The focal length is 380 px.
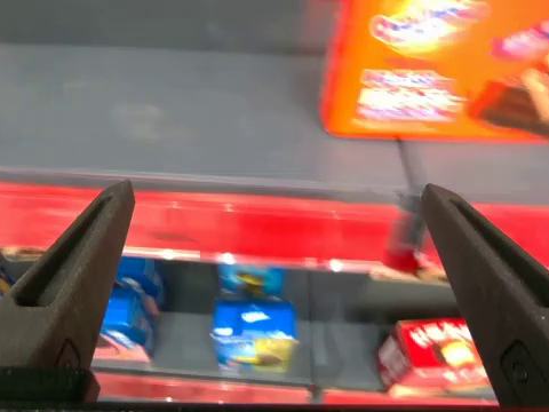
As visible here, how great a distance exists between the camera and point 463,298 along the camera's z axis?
10.1cm

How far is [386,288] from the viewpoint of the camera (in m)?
0.63

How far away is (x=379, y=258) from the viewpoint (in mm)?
225

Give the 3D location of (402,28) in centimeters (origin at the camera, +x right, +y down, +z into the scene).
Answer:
(6.3, -8.9, 18.7)

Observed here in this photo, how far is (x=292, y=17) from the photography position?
1.097 ft

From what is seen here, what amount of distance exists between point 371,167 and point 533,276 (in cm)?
14.0

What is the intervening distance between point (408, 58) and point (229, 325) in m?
0.36

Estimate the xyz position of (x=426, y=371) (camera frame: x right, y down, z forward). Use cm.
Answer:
(18.2, 19.9, 45.4)

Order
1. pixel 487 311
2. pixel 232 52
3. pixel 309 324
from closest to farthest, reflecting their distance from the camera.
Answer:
pixel 487 311 < pixel 232 52 < pixel 309 324

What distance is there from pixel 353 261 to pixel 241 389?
0.39 metres

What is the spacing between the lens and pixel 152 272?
0.52m

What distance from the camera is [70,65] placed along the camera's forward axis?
26.9cm

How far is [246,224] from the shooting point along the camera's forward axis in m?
0.21

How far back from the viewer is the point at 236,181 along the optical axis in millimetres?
207

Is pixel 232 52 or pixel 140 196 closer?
pixel 140 196

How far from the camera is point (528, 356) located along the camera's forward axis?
7.7 centimetres

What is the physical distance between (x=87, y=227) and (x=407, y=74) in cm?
18.2

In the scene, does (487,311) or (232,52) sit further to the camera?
(232,52)

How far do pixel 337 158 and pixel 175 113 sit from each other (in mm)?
108

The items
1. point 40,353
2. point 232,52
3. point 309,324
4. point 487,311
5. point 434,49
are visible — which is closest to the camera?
point 40,353

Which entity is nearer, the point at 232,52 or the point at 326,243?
the point at 326,243

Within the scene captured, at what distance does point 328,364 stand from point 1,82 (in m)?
0.52

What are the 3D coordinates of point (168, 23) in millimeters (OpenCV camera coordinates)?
(-92, -159, 317)
